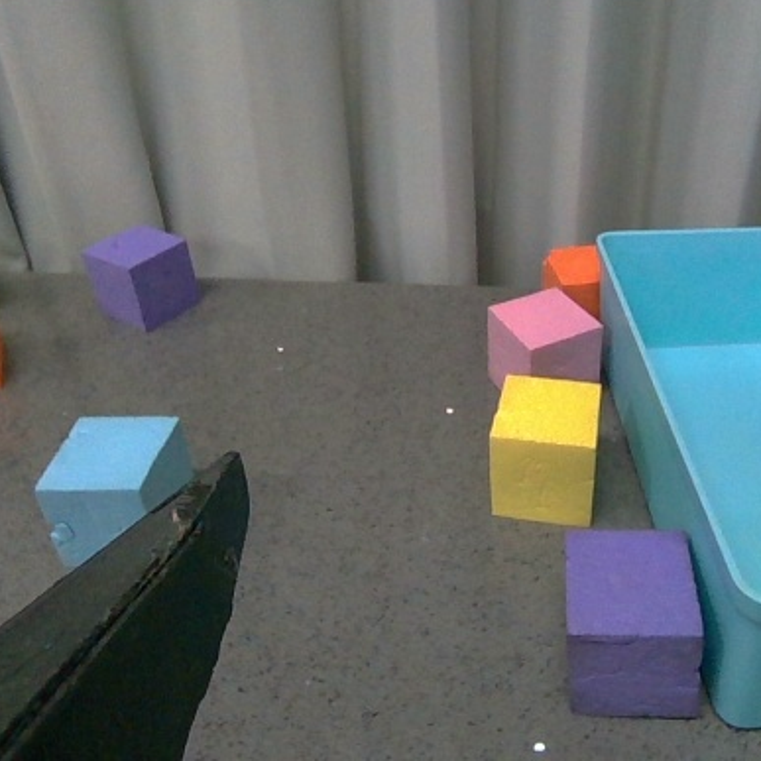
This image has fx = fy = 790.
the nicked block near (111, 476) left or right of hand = left
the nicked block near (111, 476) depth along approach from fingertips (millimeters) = 227
